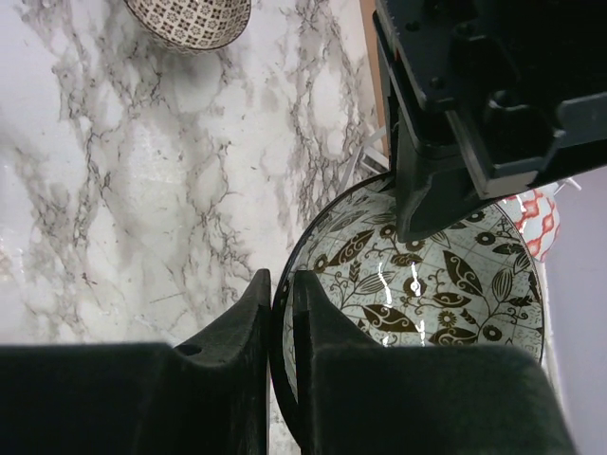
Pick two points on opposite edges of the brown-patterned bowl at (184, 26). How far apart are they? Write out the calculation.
Real span: about 9.0 cm
Edge pixels: (143, 27), (245, 27)
Span in the image = 245 - 143 = 102 px
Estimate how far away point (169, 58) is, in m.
0.367
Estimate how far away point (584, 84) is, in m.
0.063
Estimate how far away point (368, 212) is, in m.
0.161
